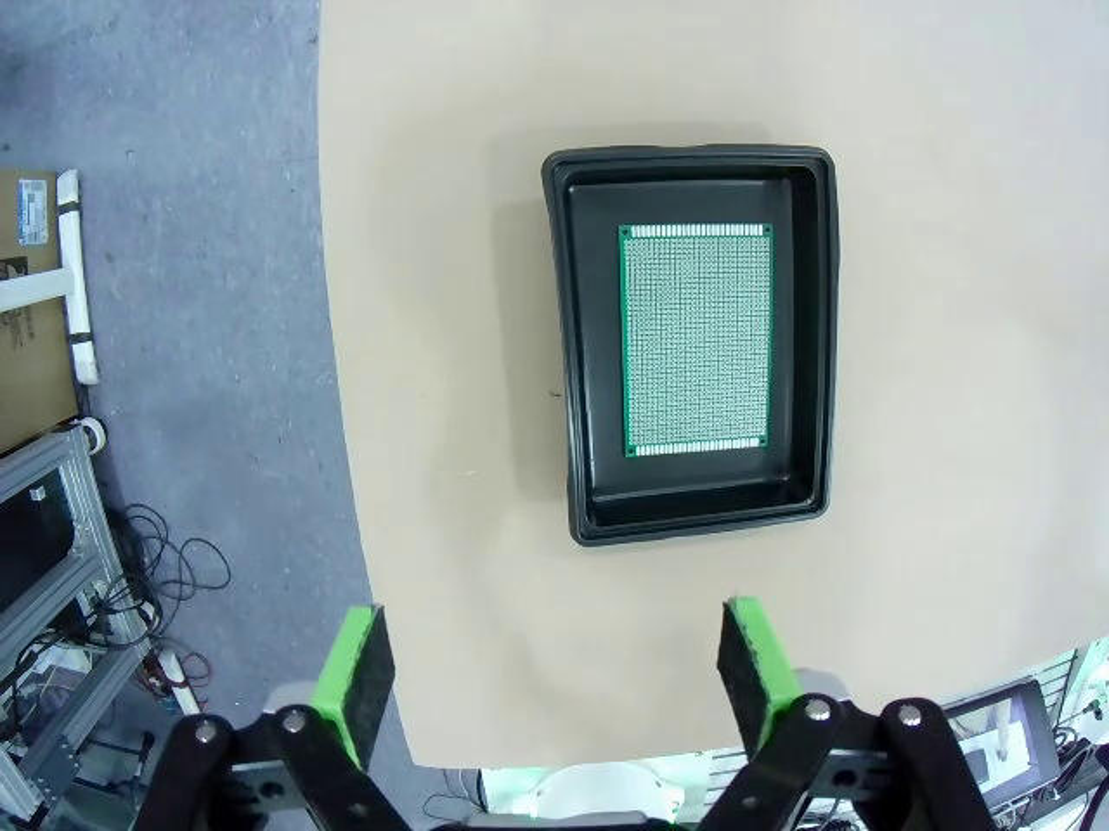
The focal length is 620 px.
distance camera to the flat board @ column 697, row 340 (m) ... 0.312
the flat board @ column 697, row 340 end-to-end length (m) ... 0.119
